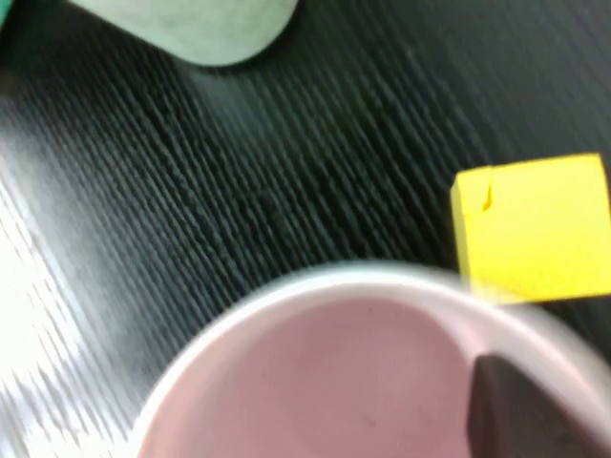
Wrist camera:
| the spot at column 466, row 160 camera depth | 8.1 inches |
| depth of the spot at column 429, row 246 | 8.0 inches |
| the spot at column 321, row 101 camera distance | 8.5 inches |
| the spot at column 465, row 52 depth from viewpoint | 8.2 inches |
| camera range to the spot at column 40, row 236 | 9.0 inches |
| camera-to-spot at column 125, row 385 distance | 8.6 inches |
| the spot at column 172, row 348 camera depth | 8.6 inches |
